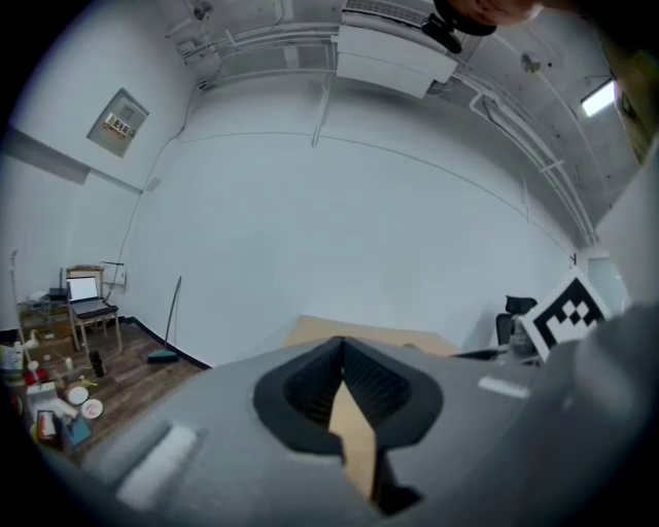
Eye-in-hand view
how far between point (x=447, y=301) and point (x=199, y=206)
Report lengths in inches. 79.8 in
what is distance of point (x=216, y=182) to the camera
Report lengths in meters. 0.954 m
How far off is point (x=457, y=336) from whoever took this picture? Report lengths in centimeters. 99.9 cm
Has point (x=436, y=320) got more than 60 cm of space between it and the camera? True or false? true
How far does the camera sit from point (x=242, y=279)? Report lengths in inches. 36.9 in
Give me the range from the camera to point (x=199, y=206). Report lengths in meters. 0.938 m
